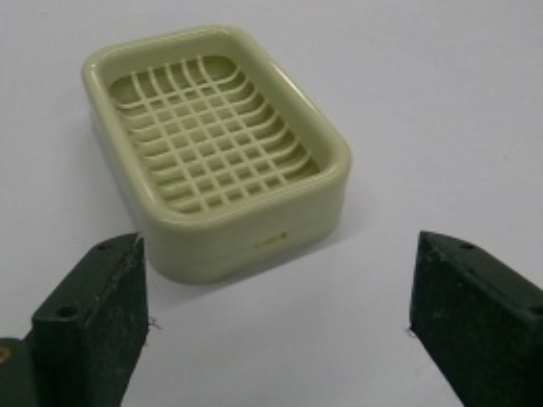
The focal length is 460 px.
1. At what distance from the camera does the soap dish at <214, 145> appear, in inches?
7.8 inches.
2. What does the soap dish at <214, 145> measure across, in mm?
87 millimetres.
